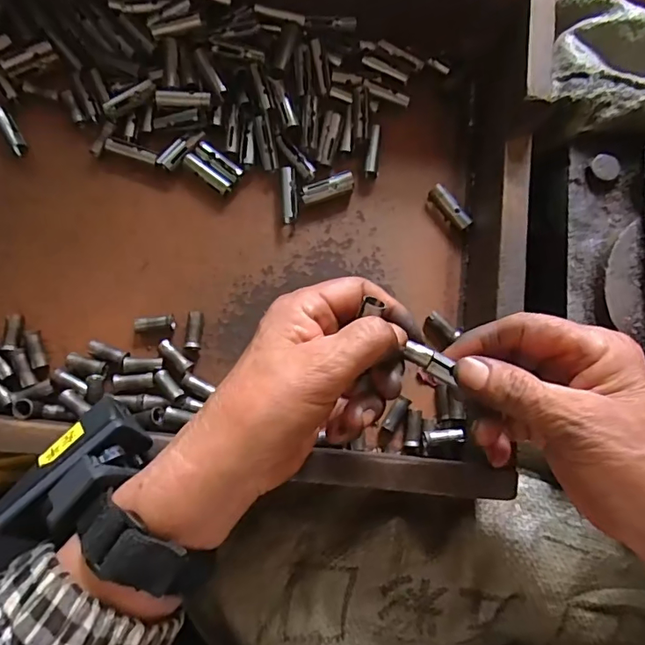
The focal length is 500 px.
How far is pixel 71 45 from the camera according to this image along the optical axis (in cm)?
35.2

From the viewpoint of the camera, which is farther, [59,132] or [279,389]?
[59,132]

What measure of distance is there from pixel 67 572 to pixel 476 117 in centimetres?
36.8

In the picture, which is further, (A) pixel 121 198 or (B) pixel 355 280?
(A) pixel 121 198

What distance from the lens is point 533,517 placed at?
0.317 meters

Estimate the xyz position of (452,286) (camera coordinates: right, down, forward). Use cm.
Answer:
(9.1, -2.5, 35.3)

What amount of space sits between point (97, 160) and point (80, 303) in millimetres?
101

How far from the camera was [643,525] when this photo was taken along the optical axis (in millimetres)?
209

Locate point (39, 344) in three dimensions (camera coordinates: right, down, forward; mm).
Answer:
(-181, 14, 319)

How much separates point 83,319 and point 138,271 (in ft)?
0.154

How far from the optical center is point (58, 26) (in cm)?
35.3

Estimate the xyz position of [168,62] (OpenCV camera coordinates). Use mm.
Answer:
(-106, -178, 343)

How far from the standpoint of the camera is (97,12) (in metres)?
0.354

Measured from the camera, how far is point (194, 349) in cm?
33.1

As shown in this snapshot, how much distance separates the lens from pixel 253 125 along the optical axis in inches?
13.69

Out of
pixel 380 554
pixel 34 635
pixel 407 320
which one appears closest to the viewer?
pixel 34 635

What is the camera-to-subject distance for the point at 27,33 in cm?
35.3

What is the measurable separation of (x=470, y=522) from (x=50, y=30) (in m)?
0.442

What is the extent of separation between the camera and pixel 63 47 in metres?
0.353

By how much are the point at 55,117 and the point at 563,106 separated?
0.349m

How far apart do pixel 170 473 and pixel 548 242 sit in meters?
0.282

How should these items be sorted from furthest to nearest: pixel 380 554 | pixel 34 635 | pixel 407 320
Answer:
1. pixel 380 554
2. pixel 407 320
3. pixel 34 635
